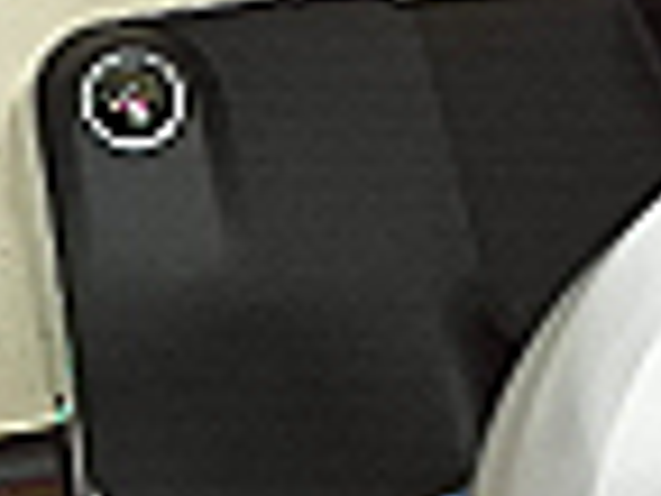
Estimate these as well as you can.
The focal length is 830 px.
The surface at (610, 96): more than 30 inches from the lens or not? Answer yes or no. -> No
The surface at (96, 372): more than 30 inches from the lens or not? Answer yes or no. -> No
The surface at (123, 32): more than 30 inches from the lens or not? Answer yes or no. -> No
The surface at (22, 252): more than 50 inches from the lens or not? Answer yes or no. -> No
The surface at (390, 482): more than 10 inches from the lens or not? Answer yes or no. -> Yes
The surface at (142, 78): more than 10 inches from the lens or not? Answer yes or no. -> Yes
